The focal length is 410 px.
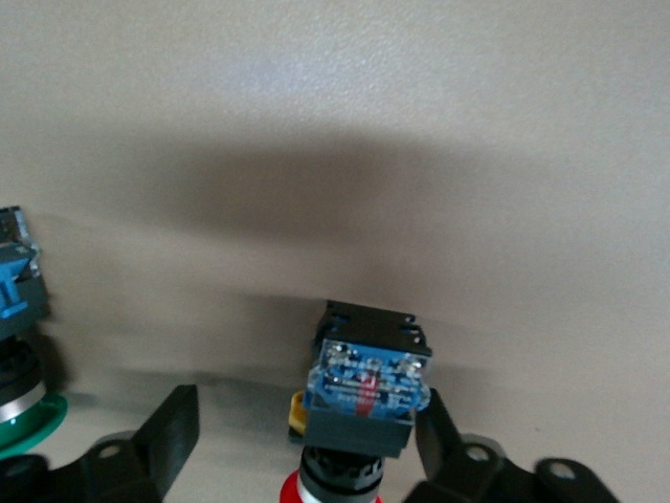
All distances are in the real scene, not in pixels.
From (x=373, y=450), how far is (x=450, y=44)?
0.407ft

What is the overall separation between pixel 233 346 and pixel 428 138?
3.89 inches

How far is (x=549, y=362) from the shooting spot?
0.152 metres

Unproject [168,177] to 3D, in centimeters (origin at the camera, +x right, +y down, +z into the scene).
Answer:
(-5.5, -2.4, 13.0)

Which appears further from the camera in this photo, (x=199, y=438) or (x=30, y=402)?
(x=199, y=438)

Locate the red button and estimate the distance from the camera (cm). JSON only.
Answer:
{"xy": [361, 402], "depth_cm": 11.9}

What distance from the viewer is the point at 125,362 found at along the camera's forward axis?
0.491 feet

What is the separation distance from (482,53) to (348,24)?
0.134ft

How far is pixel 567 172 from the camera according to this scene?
0.131 metres

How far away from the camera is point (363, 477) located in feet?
0.418

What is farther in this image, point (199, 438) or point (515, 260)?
point (199, 438)

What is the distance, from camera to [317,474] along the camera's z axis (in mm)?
130

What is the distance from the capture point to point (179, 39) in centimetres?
11.8

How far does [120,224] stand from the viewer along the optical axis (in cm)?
13.4

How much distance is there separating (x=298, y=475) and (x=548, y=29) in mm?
164

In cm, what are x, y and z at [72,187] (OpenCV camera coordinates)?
(-8.6, -2.1, 13.1)

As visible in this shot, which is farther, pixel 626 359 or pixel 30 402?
pixel 626 359

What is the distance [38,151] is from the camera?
0.127 m
